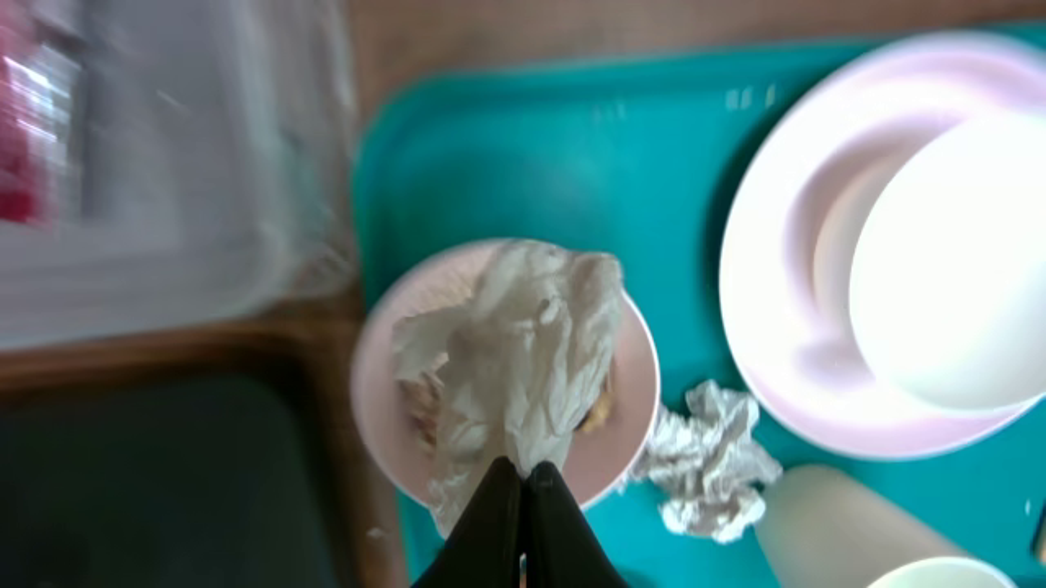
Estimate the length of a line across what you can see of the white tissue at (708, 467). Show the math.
Real size ≈ 7.2 cm
Opposite edges: (678, 532), (744, 394)
Size in pixels = √((744 - 678)² + (532 - 394)²) = 153 px
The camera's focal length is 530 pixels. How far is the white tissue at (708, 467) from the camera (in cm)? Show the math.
Distance from the camera = focal length × real size / size in pixels = 530 × 7.2 / 153 = 24.9 cm
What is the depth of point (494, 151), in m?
0.23
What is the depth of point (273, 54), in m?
0.22
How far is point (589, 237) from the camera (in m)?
0.24
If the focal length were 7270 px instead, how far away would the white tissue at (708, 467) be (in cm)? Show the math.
Distance from the camera = focal length × real size / size in pixels = 7270 × 7.2 / 153 = 342.1 cm
